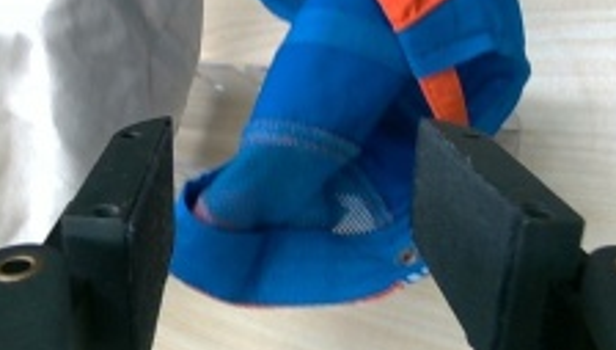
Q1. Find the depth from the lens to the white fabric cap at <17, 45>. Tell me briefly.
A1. Roughly 9.2 inches from the viewpoint.

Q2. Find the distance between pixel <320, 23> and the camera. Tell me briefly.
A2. It's about 8.1 inches away.

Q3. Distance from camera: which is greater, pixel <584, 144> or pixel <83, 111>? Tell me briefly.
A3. Pixel <584, 144>, it's more distant.

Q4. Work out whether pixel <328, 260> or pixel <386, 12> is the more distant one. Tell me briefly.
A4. Pixel <328, 260> lies farther out.

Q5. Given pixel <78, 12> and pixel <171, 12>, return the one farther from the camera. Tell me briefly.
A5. The farther one is pixel <171, 12>.

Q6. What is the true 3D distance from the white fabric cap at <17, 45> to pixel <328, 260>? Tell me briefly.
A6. Close to 6.2 inches.

